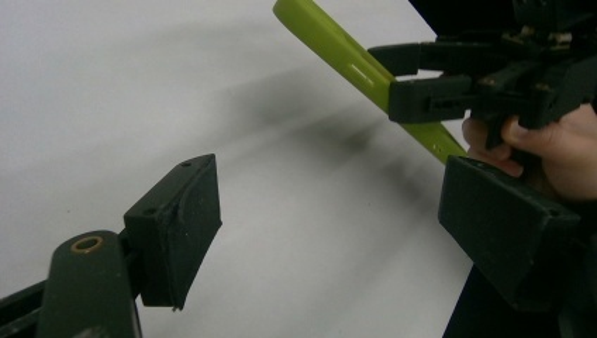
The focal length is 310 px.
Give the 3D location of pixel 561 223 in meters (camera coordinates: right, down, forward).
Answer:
(0.057, 0.012, 0.065)

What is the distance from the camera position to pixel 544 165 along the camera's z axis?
19.0 cm

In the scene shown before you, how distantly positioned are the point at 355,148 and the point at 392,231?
0.079 meters

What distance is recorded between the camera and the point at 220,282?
0.172 meters

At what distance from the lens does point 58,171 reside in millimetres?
156

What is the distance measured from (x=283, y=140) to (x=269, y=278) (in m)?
0.104

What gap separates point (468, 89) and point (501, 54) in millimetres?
66

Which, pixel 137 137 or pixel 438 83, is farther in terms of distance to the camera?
pixel 137 137

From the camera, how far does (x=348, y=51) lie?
159 millimetres

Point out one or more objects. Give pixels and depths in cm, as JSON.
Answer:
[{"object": "case", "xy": [338, 54], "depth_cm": 16.0}]

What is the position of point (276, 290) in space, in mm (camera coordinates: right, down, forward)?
(-13, 74, 186)

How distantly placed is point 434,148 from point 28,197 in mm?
220

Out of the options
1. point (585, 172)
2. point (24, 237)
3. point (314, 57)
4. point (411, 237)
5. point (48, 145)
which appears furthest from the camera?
point (314, 57)

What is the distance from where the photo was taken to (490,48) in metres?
0.205

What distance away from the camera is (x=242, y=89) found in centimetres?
24.1

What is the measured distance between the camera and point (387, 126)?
31.6cm

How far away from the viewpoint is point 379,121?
31.2cm

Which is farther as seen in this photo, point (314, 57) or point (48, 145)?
point (314, 57)
